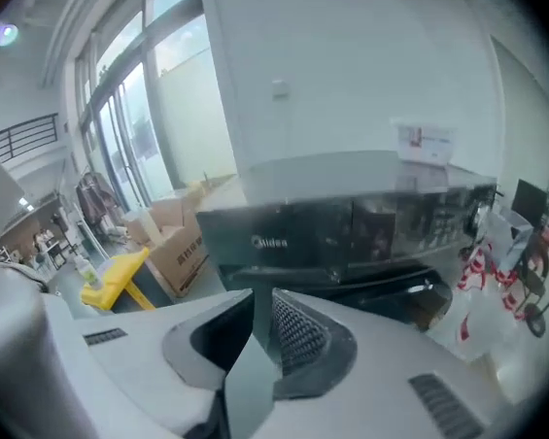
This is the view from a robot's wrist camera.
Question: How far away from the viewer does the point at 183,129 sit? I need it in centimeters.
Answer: 118.1 cm

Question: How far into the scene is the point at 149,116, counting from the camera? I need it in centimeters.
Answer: 113.3 cm

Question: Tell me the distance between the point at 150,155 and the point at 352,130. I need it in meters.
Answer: 2.158 m

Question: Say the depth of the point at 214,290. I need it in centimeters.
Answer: 103.8 cm

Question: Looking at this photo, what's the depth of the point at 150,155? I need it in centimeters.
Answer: 139.2 cm

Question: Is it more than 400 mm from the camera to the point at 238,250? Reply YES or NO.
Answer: NO

